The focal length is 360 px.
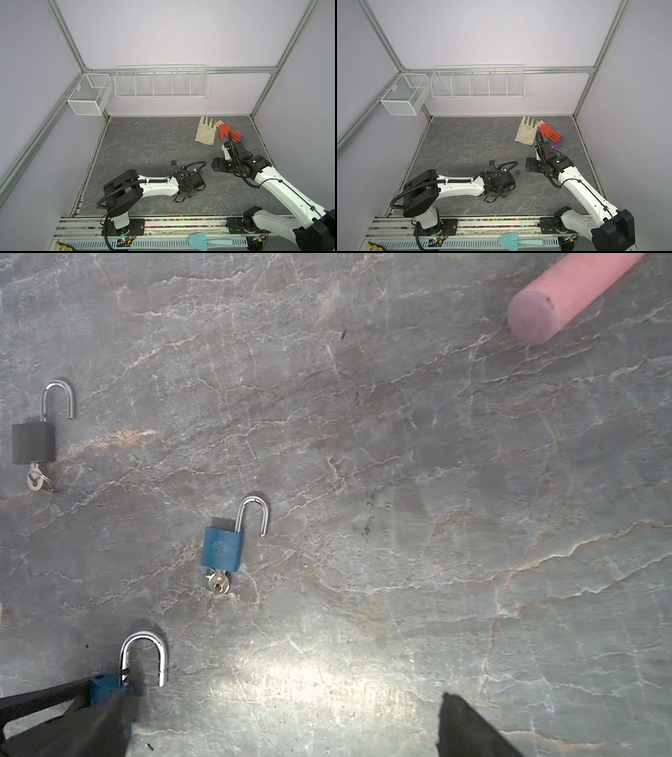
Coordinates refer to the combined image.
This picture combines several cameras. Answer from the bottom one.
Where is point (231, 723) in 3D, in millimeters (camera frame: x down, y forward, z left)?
(137, 234, 72)

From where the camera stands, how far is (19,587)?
254mm

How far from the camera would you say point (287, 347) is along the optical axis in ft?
0.766

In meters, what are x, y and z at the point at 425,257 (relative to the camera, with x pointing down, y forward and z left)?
(-0.136, 0.226, -0.051)

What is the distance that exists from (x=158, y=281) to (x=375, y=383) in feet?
0.563

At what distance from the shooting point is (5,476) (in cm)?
25.7

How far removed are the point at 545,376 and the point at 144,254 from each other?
10.75 inches

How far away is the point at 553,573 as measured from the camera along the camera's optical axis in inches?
8.53

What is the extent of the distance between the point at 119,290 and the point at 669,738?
0.418 meters

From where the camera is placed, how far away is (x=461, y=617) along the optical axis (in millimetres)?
221

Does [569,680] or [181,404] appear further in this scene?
[181,404]

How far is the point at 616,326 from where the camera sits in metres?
0.215

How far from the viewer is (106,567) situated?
0.246 metres

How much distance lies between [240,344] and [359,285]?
0.082 m

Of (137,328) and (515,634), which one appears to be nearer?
(515,634)

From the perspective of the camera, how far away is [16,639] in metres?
0.254
